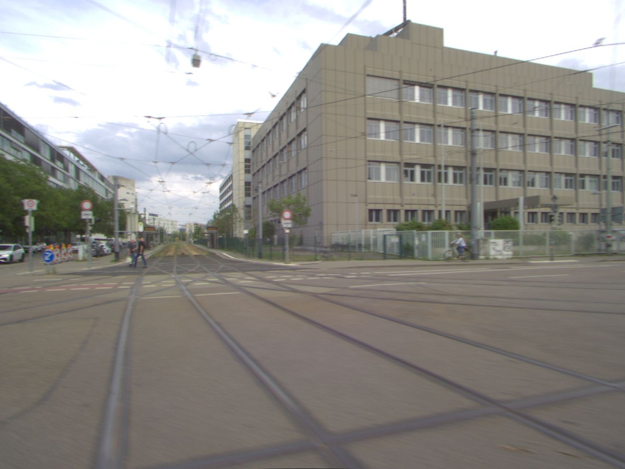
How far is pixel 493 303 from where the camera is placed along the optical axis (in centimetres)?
899

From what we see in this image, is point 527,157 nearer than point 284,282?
No

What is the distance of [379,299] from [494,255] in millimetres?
20541

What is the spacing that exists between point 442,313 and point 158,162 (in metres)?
17.3

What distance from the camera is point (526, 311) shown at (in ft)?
25.8

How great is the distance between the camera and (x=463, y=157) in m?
48.0

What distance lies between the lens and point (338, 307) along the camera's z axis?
27.8 ft

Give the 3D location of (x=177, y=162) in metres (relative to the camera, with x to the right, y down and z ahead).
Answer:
(-7.25, -3.72, 20.42)

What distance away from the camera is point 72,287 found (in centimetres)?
1269

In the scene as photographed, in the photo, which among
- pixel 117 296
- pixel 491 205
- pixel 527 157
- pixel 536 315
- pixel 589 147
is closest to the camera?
pixel 536 315

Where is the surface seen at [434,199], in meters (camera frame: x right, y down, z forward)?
(14.52, -3.98, 46.17)

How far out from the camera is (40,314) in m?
7.96

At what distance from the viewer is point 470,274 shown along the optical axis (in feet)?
53.1

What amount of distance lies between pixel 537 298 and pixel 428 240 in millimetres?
21613

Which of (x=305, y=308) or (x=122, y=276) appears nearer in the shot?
(x=305, y=308)

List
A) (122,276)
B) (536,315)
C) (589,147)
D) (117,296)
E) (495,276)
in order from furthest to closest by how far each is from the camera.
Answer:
(589,147) > (122,276) > (495,276) > (117,296) > (536,315)

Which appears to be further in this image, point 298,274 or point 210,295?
point 298,274

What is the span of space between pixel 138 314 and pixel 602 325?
8.52 metres

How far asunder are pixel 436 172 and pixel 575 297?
3860 cm

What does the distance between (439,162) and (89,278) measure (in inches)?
1591

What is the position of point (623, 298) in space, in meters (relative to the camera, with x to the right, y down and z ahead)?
(7.68, 1.51, 9.61)

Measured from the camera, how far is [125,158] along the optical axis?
64.5 ft

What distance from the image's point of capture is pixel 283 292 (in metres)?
11.1
